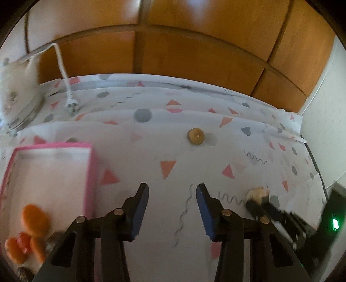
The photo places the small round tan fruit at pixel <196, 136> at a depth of 21.4cm.
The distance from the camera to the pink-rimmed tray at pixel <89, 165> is 13.1cm.
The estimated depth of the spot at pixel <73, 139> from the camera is 16.9cm.
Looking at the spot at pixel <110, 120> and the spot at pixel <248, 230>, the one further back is the spot at pixel <110, 120>.
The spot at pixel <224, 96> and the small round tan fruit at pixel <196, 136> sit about 21.4cm from each other.
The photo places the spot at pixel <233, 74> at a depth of 31.4cm.
